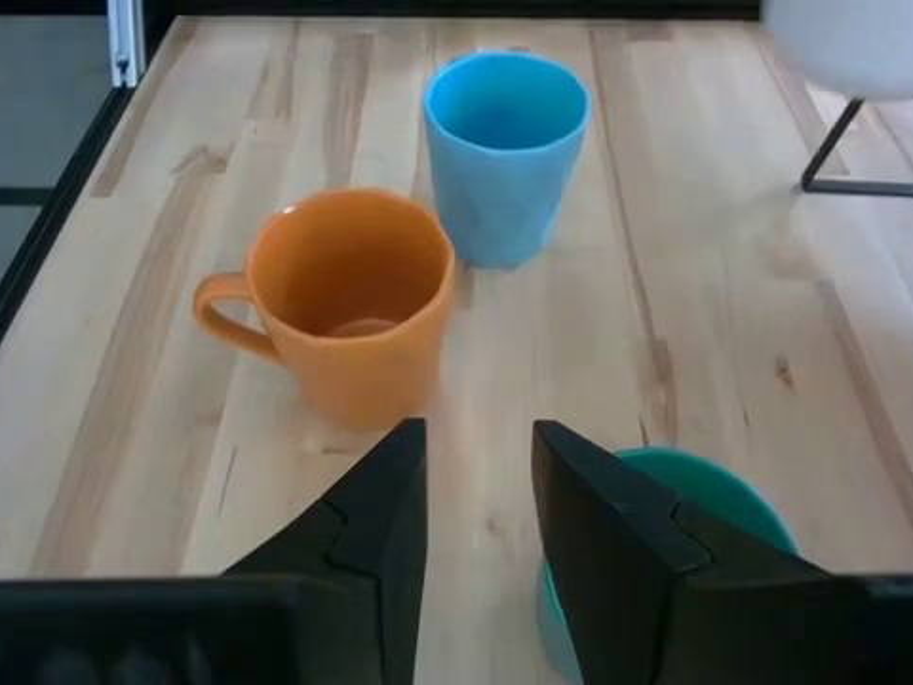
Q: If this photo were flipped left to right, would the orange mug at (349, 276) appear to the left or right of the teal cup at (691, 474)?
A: right
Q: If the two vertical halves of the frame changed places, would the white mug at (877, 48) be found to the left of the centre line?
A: yes
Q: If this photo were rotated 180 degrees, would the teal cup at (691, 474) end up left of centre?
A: yes
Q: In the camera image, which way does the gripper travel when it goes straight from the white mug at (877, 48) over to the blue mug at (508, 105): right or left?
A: left
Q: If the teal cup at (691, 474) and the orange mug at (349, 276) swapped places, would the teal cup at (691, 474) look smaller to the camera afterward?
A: yes
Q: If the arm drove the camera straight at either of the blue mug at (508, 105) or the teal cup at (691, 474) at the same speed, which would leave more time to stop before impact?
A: the blue mug
